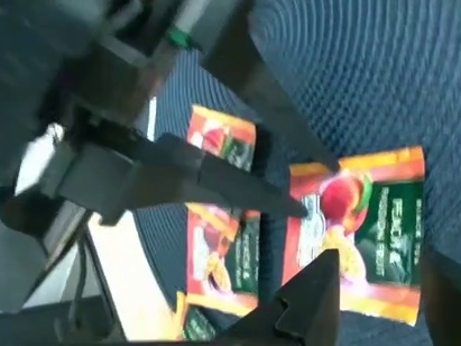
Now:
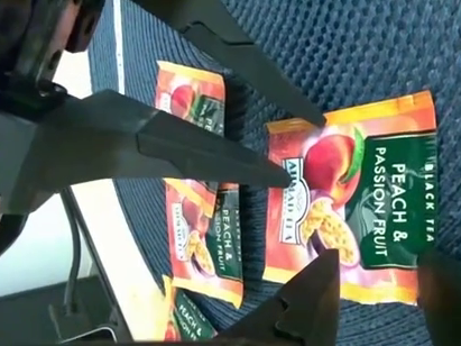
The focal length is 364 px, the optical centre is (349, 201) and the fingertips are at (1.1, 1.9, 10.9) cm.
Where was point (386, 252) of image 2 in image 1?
[384, 271]
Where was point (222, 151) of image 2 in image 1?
[257, 186]
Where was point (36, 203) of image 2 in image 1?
[117, 219]
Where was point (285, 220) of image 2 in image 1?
[302, 246]
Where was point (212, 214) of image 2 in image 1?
[233, 238]
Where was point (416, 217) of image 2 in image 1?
[408, 243]
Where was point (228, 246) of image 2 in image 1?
[246, 267]
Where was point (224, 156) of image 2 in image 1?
[259, 190]
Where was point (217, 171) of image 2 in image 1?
[252, 201]
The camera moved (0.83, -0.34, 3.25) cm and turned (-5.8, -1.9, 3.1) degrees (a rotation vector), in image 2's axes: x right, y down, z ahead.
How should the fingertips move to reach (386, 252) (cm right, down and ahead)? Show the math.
In image 1: (384, 271)
Lens distortion: small
Corrected for the turn = (384, 271) rotated by (5.8, 1.9, -3.1) degrees = (398, 231)
Parallax in y = 231 - 252 = -21 px
Pixels from centre = 231 - 201 = 30 px
Depth = (focal length × move down - pixels from centre × move ahead) / parallax = (364 × (-0.34) - 30 × 3.25) / (-21) = (-123.76 - 97.5) / (-21) = -221.26 / (-21) = 10.5 cm
Right of the camera = (x - centre x) × depth / focal length = (386 - 349) × 10.5 / 364 = 1.1 cm
Down from the camera = (y - centre y) × depth / focal length = (252 - 201) × 10.5 / 364 = 1.5 cm
Offset = (right, down, depth) - fingertips = (1.1, 1.5, 10.5) - (1.1, 1.9, 10.9) = (0.0, -0.4, -0.4) cm
Is that point where the fingertips would close? yes
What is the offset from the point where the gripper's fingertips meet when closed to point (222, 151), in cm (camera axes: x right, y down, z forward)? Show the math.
In image 1: (257, 186)
Lens distortion: small
Corrected for the turn = (257, 186) rotated by (5.8, 1.9, -3.1) degrees = (267, 154)
Parallax in x = 267 - 222 = 45 px
Pixels from centre = 267 - 349 = -82 px
Depth = (focal length × move right - pixels from centre × move ahead) / parallax = (364 × 0.83 - (-82) × 3.25) / 45 = (302.12 - (-266.5)) / 45 = 568.62 / 45 = 12.6 cm
Right of the camera = (x - centre x) × depth / focal length = (222 - 349) × 12.6 / 364 = -4.4 cm
Down from the camera = (y - centre y) × depth / focal length = (151 - 201) × 12.6 / 364 = -1.7 cm
Offset = (right, down, depth) - fingertips = (-4.4, -1.7, 12.6) - (1.1, 1.9, 10.9) = (-5.5, -3.6, 1.7) cm
Is that point where the fingertips would close? no
